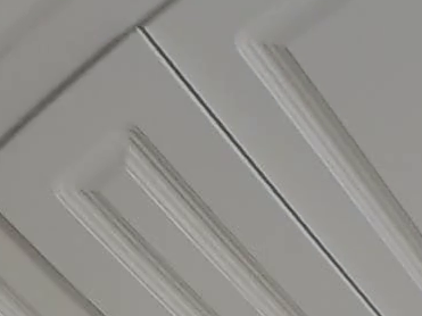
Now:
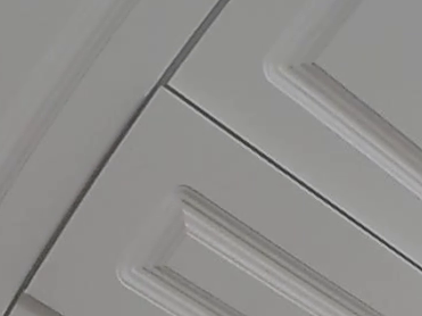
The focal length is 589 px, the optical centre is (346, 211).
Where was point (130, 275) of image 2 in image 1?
[65, 190]
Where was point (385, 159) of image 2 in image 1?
[326, 152]
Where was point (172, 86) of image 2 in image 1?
[147, 31]
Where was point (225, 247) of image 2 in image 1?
[157, 190]
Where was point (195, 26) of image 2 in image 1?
out of view
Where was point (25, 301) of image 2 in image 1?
out of view
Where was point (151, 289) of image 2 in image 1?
[82, 208]
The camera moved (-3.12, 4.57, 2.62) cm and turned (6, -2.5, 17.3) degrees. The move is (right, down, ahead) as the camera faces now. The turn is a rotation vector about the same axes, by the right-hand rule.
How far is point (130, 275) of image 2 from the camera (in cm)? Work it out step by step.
Match in image 1: (65, 190)
Lens distortion: too large to triangulate
Depth ≈ 41.3 cm
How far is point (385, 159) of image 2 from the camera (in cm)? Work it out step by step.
Match in image 1: (326, 152)
Lens distortion: small
Corrected for the turn = (326, 152) rotated by (-6, 2.5, -17.3) degrees = (344, 218)
Shift in y = 218 - 159 = 59 px
Pixels from centre = 218 - 211 = 7 px
Depth = (focal length × move down - pixels from centre × move ahead) / shift = (589 × 4.57 - 7 × 2.62) / 59 = (2691.73 - 18.34) / 59 = 2673.39 / 59 = 45.3 cm
